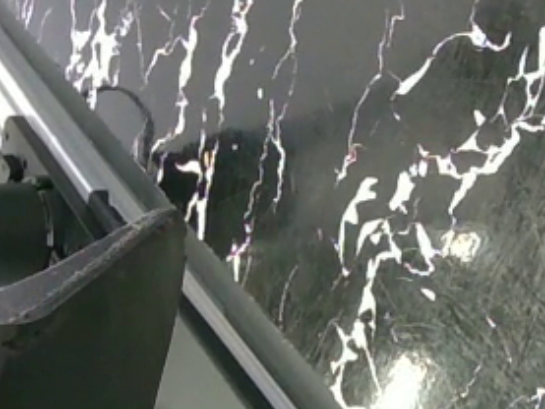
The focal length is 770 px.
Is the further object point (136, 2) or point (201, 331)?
point (136, 2)

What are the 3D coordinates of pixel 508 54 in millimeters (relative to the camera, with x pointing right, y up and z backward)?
(70, 45, -221)

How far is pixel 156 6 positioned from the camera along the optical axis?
40.2 centimetres

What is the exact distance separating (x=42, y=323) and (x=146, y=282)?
3.5 cm

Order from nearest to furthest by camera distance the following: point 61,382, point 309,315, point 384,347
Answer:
point 61,382 → point 384,347 → point 309,315

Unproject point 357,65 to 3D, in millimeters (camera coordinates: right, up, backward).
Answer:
(31, 51, -278)

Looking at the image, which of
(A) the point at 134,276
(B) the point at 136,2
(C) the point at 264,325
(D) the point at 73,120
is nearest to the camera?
(A) the point at 134,276

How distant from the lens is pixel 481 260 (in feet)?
0.772

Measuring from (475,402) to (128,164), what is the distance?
0.262 m

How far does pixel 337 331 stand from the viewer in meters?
0.296

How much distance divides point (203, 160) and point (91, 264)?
251 mm

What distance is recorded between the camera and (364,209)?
0.916 feet

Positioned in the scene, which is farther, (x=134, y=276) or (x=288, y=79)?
(x=288, y=79)

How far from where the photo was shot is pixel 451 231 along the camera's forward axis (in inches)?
9.64

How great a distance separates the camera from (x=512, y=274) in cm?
22.6

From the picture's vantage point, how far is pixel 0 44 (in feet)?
2.045

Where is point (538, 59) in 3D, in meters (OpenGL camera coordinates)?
(0.077, 0.042, -0.213)

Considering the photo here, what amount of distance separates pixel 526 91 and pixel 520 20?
21mm

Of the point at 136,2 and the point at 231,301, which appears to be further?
the point at 136,2

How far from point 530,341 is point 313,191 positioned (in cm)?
11.0

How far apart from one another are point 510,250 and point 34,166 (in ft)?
1.228

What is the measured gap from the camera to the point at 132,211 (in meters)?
0.442

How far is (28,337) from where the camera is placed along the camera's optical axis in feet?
0.321
